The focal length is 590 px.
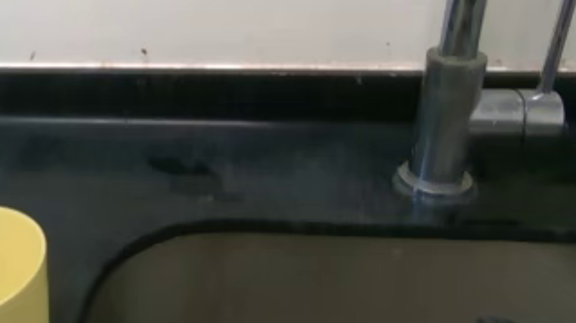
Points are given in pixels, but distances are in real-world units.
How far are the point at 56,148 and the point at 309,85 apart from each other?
22.1cm

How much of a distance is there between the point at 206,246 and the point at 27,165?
15.9cm

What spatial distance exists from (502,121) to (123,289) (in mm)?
282

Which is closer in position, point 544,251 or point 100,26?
point 544,251

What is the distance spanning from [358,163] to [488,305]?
0.135 meters

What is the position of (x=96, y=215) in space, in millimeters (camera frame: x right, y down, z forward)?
(-126, 36, 376)

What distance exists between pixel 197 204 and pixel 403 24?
0.816 ft

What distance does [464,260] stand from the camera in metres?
0.411

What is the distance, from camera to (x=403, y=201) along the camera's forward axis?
1.434 feet

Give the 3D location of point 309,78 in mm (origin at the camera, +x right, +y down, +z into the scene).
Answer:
(17, -72, 517)

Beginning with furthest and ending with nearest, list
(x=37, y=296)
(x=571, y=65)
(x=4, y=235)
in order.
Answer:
(x=571, y=65), (x=4, y=235), (x=37, y=296)

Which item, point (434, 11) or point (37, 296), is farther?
point (434, 11)

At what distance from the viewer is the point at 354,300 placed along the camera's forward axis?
40.0cm

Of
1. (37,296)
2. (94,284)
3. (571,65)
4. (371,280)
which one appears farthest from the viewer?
(571,65)

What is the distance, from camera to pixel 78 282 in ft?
1.065

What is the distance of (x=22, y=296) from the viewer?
0.219 metres

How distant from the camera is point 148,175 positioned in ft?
1.421

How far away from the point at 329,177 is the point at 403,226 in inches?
2.79

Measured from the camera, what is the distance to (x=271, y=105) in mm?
522

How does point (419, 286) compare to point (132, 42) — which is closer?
point (419, 286)

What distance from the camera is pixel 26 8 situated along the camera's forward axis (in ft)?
1.592

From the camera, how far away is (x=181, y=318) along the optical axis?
14.95 inches

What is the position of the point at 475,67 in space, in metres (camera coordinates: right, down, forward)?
(0.123, -0.064, 0.419)
